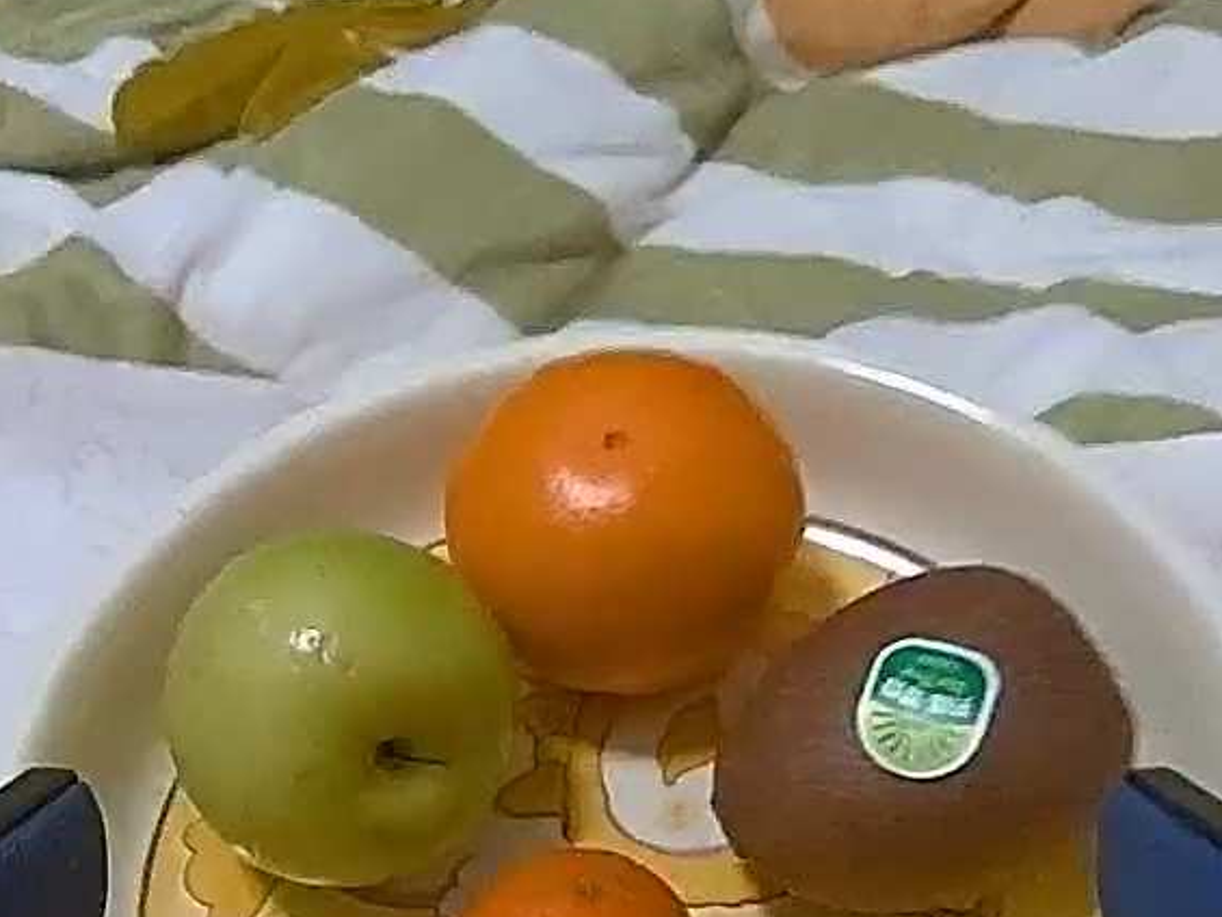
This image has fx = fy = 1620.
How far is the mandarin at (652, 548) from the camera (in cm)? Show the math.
Real size ~ 5.8 cm
Edge pixels: (530, 375), (730, 658)
Size in the image = sqrt((730 - 530)**2 + (658 - 375)**2) = 347 px
Distance = focal length * real size / size in the image = 1620 * 5.8 / 347 = 27.1 cm
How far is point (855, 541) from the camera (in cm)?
29.5
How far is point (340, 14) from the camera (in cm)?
79.1
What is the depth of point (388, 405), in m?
0.293
